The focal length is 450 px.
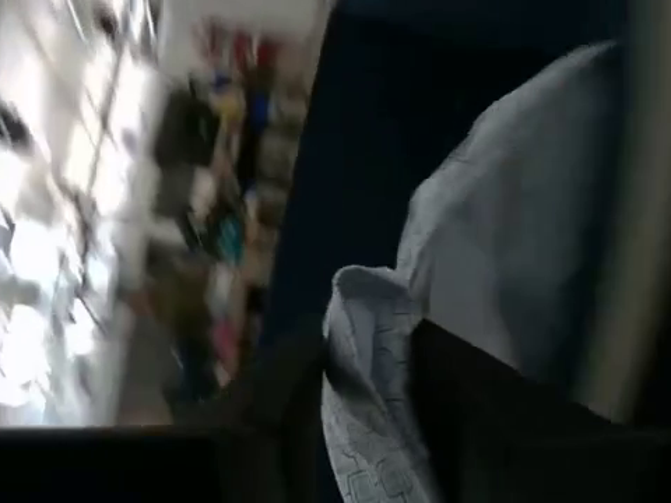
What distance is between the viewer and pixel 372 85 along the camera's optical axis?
0.37m

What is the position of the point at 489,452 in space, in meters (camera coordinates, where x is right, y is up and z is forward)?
(0.022, -0.029, 0.065)

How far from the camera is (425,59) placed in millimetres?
362

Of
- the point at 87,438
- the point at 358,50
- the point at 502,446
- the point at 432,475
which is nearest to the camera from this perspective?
the point at 87,438

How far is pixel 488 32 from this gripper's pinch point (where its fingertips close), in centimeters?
29.0

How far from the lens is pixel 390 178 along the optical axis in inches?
15.42

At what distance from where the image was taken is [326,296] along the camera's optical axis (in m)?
0.40

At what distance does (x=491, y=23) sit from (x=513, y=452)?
32.0 cm

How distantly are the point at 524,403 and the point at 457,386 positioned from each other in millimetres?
12

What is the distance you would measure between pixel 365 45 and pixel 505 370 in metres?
0.33

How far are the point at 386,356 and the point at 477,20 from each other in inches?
11.78

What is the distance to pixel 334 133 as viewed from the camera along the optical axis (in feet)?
1.23

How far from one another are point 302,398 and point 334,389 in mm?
20

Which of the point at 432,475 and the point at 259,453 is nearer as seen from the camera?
the point at 259,453

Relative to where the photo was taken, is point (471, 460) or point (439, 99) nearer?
point (471, 460)

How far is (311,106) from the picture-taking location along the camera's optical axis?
365mm

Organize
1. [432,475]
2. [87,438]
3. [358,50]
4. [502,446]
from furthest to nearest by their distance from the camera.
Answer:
[358,50], [432,475], [502,446], [87,438]

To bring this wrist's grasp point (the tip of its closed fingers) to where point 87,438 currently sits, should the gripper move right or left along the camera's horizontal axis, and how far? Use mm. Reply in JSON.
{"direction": "left", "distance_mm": 27}

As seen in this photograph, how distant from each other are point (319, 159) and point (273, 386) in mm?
322

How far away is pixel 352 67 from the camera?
1.183 feet

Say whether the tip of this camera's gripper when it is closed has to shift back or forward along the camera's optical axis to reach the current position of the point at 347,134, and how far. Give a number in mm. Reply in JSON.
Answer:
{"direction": "forward", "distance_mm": 267}

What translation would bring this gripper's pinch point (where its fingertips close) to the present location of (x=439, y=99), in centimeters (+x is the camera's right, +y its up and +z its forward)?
(7.8, 14.4, 26.4)

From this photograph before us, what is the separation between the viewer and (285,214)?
0.38 m

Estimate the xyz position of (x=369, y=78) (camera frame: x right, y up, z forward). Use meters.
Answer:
(0.027, 0.139, 0.365)

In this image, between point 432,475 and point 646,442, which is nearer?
point 646,442

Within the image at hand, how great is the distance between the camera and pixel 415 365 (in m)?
0.10

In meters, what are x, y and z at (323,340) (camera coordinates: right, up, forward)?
(-0.003, -0.019, 0.096)
